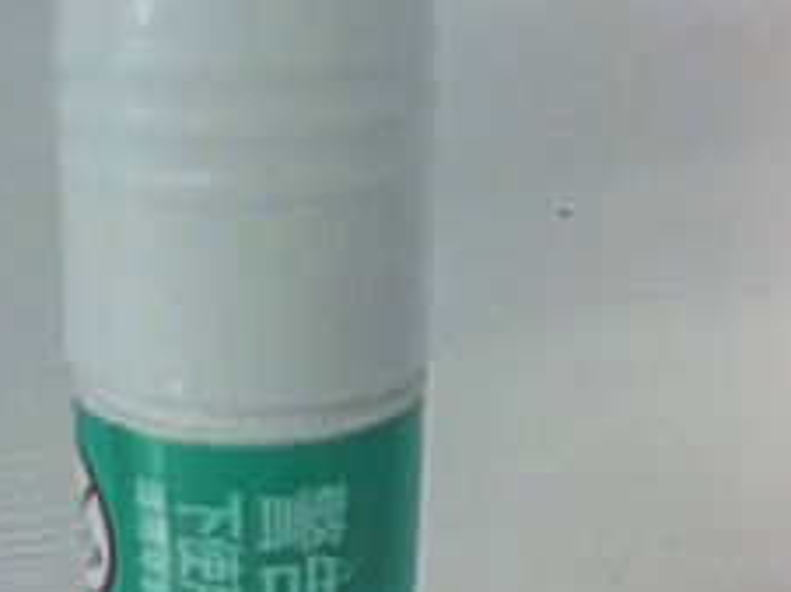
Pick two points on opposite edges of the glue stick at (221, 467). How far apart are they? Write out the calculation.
Real size: about 1.8 cm
Edges: (82, 467), (421, 467)
Size in the image = 421 - 82 = 339 px
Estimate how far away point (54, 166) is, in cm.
42.4
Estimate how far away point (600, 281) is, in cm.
38.8
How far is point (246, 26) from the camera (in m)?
0.054
